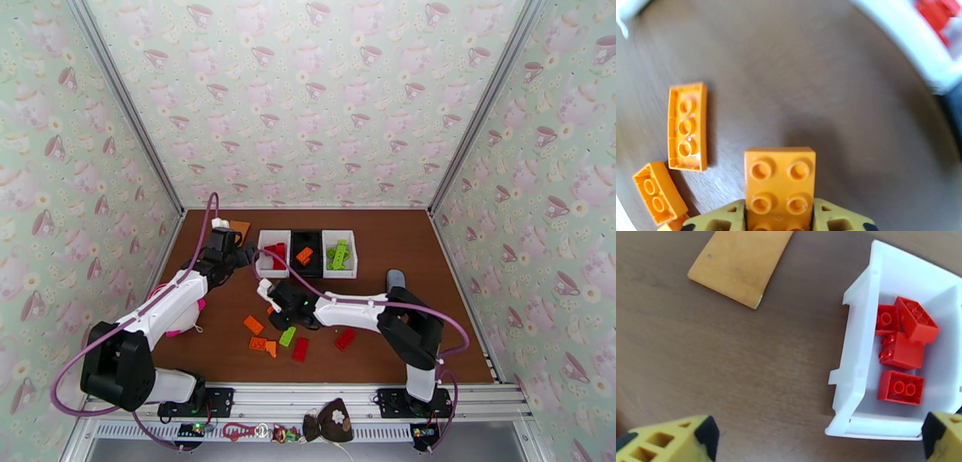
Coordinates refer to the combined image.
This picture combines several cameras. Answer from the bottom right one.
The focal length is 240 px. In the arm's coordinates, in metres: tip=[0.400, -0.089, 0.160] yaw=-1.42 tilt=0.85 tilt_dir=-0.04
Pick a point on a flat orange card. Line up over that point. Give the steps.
Flat orange card: at (751, 242)
Where the gripper would land: (783, 415)
Error right in the image ≈ -0.048 m
Error up in the image ≈ 0.179 m
Image right, in the arm's axes = (cos(yaw), sin(yaw)) = (cos(-1.42), sin(-1.42)) = (0.150, -0.989)
Image up, in the arm's axes = (-sin(yaw), cos(yaw)) = (0.989, 0.150)
Move = error right · image right + error up · image up = -0.048 · (0.150, -0.989) + 0.179 · (0.989, 0.150) = (0.170, 0.074) m
Goal = tip + move = (0.400, -0.089) + (0.170, 0.074) = (0.570, -0.015) m
Length of the move = √(0.170² + 0.074²) = 0.185 m
Lined up to begin with (within 0.02 m)? 0.185 ≥ 0.02, so no
